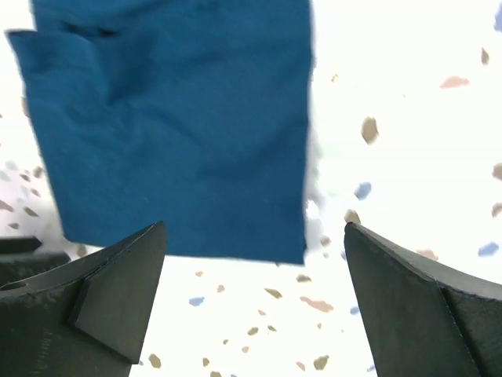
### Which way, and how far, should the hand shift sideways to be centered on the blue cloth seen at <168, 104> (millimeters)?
left by 72 millimeters

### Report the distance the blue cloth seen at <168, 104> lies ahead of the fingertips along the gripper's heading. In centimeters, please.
about 13.6 centimeters

